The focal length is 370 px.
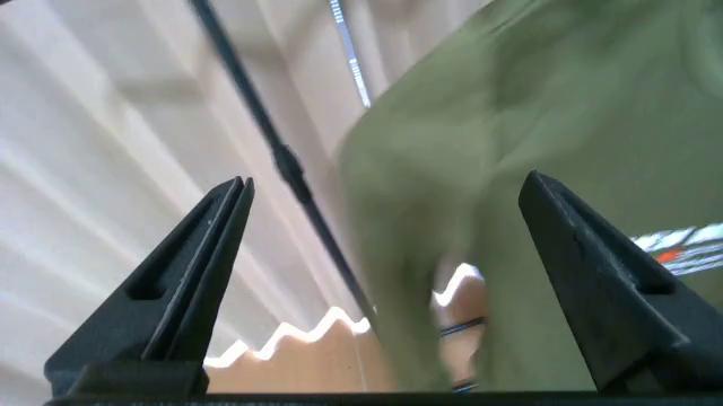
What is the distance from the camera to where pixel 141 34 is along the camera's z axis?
0.56m

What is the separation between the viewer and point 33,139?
0.62 meters

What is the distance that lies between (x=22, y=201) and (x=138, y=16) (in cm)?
44.4

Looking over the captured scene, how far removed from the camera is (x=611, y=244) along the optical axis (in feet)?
0.38

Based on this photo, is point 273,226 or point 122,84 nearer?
point 122,84

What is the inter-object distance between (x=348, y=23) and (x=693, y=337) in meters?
0.61

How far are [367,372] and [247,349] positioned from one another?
0.40m

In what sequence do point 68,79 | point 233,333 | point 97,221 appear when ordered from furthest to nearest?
point 233,333 > point 97,221 > point 68,79

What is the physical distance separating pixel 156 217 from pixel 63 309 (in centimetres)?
39.9

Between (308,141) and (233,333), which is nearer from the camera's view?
(308,141)

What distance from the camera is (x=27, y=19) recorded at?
509 millimetres

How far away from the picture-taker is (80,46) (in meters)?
0.53

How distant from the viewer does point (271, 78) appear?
0.65 meters

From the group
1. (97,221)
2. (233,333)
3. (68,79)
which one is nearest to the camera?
(68,79)

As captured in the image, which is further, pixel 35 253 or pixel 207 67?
pixel 35 253

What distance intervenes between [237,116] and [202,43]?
135mm

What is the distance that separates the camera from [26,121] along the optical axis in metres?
0.60

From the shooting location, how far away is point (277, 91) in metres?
0.67

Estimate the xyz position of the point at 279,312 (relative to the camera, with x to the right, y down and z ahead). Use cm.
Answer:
(-24.6, 35.1, 116.4)

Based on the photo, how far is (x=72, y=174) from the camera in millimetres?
680

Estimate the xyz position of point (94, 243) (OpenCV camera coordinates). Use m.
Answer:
(-0.572, 0.090, 0.797)

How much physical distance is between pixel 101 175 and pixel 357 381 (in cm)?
85.5

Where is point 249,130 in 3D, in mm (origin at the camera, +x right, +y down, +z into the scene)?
(-201, -133, 684)
